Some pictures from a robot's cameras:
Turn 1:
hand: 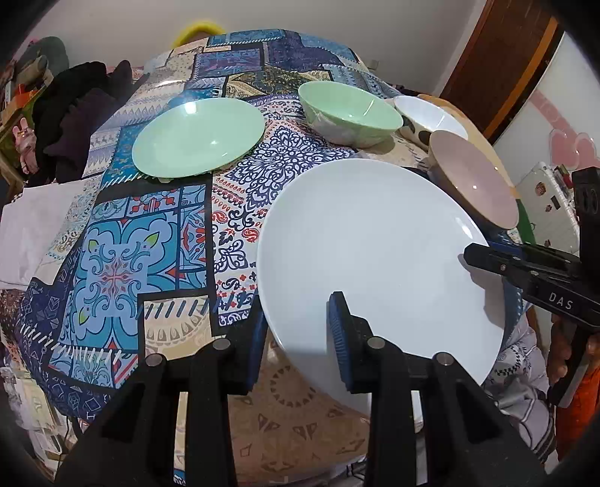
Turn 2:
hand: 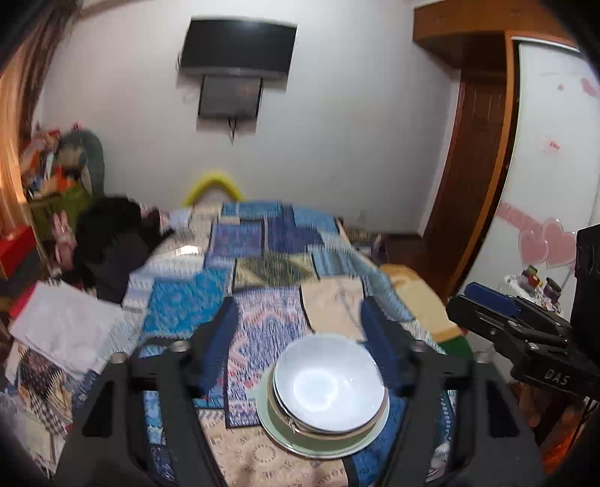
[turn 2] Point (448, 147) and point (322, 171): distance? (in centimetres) 142.1 cm
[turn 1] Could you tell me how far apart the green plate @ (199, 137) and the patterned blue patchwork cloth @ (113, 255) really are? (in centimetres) 18.9 cm
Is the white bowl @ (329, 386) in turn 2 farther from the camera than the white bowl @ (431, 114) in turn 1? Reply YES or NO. NO
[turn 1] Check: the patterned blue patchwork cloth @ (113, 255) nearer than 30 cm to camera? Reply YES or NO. YES
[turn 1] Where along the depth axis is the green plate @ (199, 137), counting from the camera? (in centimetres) 26.7 cm
